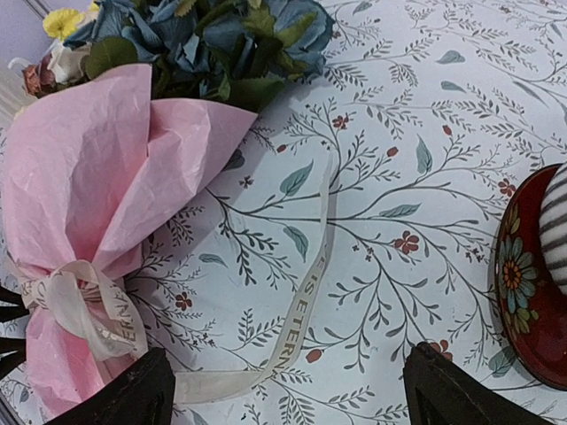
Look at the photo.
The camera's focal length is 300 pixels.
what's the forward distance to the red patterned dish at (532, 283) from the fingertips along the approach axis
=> 49 mm
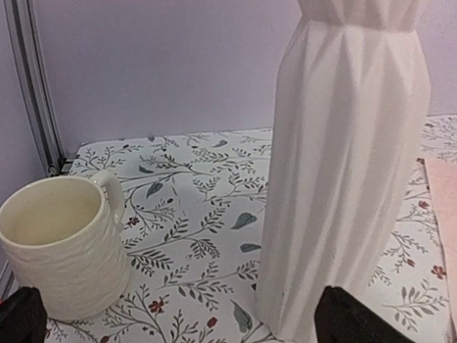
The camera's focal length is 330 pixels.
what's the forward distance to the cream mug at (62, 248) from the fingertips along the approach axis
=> 94 mm
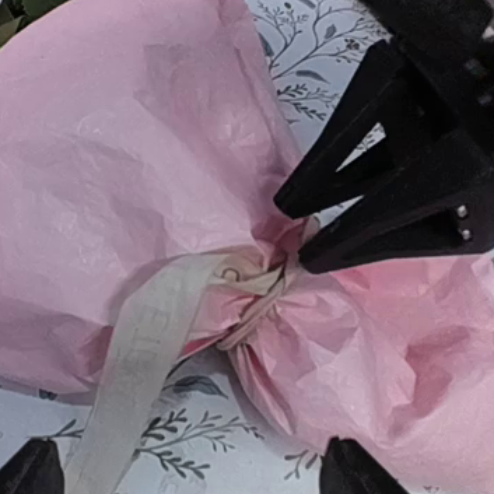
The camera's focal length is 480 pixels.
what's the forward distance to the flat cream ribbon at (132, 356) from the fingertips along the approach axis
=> 63 mm
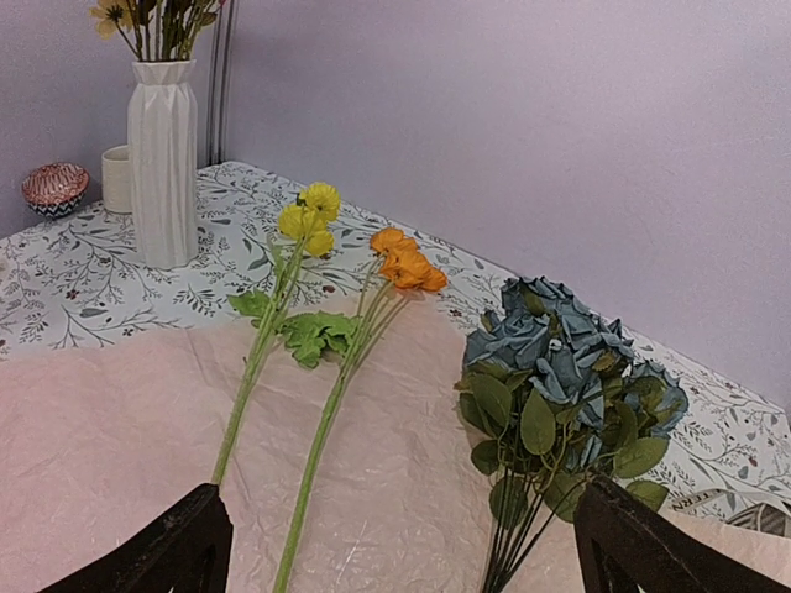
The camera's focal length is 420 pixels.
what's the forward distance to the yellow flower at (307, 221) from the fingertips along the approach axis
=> 403 mm
